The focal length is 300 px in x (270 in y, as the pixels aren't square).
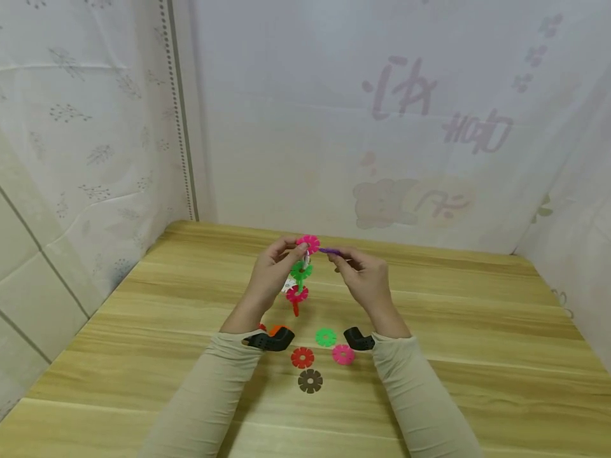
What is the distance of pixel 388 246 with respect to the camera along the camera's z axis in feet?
2.594

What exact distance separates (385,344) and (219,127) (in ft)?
1.840

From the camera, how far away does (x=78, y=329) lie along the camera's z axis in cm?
56.4

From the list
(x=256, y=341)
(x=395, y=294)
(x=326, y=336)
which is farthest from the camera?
(x=395, y=294)

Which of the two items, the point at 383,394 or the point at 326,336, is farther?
the point at 326,336

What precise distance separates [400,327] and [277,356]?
9.15 inches

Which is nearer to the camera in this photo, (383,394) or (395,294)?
(383,394)

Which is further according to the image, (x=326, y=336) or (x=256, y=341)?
(x=326, y=336)

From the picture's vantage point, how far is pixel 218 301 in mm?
624

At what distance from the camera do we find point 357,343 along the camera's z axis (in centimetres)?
47.4

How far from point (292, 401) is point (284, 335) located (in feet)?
0.444

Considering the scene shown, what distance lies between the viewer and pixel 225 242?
77.9 centimetres

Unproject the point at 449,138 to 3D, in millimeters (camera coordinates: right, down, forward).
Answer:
(310, -215, 621)

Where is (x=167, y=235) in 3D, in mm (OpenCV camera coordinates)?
(-356, 20, 794)

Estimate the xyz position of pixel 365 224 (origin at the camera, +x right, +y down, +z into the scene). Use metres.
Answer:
(0.162, -0.014, 0.793)

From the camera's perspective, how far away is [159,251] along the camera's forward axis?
74.9cm

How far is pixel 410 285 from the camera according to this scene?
2.212 ft

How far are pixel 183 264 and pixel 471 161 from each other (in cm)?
71.2

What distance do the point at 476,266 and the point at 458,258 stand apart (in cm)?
4.8

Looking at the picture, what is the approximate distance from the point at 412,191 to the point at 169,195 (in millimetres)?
601

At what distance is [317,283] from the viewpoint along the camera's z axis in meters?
0.769

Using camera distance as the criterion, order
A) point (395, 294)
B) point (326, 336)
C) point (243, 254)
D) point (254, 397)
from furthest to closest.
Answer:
point (243, 254)
point (395, 294)
point (326, 336)
point (254, 397)

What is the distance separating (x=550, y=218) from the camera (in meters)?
0.693
